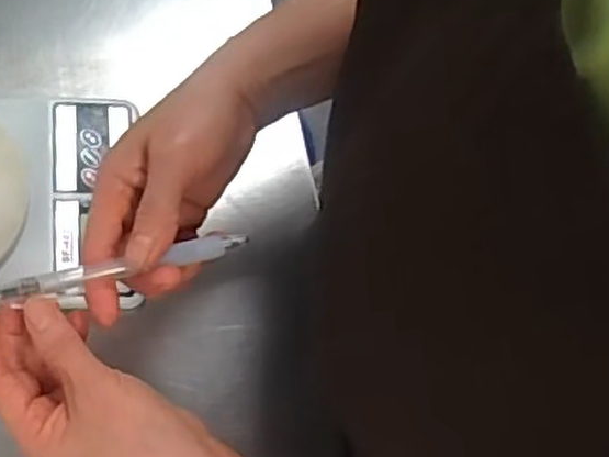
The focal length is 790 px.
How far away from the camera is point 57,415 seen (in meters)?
0.353

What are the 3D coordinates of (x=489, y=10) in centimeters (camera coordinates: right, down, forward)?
(6.5, -8.1, 33.0)

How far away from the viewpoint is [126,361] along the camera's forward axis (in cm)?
52.2

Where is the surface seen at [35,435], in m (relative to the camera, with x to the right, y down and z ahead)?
(-0.124, 0.097, 0.349)

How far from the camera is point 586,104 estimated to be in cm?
26.8

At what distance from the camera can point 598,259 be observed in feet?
0.849

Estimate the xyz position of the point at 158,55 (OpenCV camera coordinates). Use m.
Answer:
(-0.115, -0.135, 0.619)

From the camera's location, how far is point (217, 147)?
41.0 centimetres

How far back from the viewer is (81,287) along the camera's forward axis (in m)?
0.392

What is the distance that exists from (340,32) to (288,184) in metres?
0.168

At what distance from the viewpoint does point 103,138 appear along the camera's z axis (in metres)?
0.555

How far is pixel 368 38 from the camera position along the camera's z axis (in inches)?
15.48

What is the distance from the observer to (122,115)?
1.864 feet
